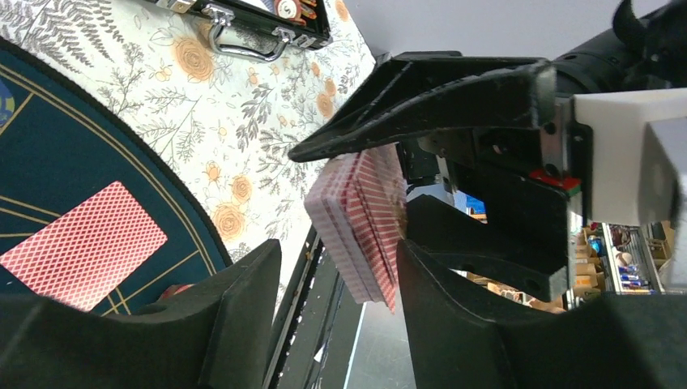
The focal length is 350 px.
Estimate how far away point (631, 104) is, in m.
0.118
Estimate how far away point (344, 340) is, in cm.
48.3
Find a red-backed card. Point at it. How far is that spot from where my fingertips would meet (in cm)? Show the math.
Where the fingertips would meet: pixel (339, 242), depth ~ 14.9 cm
Red-backed card: pixel (74, 259), depth ~ 24.4 cm
Ahead = object depth - fingertip depth = 24.4 - 14.9 = 9.5 cm
Right of the fingertips ~ -18.9 cm
Down from the fingertips ~ 2.5 cm
Total distance = sqrt(ahead**2 + right**2 + down**2) = sqrt(9.5**2 + (-18.9)**2 + 2.5**2) = 21.3 cm
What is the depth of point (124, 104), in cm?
29.2
